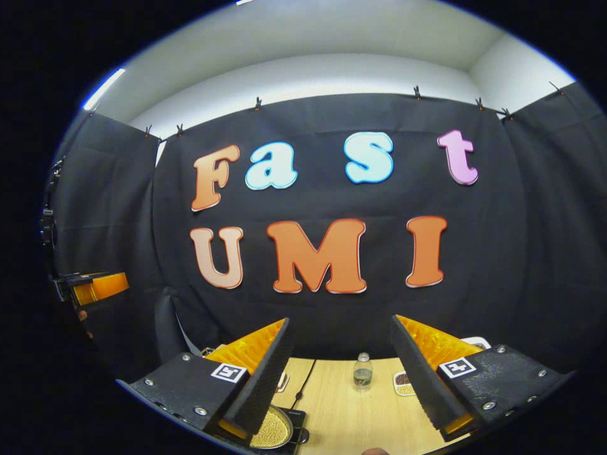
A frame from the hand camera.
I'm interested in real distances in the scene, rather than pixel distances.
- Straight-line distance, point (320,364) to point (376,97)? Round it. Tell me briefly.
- About 50in.
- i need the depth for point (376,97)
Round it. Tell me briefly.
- Somewhere near 25in.
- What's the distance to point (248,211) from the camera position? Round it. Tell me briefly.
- It's 30in away.
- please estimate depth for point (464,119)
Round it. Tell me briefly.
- About 22in.
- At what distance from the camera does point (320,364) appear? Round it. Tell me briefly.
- Depth: 26in.
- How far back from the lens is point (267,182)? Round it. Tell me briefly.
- Its depth is about 30in.
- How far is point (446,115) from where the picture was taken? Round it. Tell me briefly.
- 22in, roughly.
